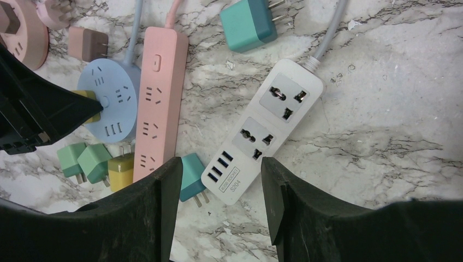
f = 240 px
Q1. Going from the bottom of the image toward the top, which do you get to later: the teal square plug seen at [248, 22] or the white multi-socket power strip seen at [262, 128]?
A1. the teal square plug

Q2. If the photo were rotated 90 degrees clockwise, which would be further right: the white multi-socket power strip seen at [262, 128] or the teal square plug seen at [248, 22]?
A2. the teal square plug

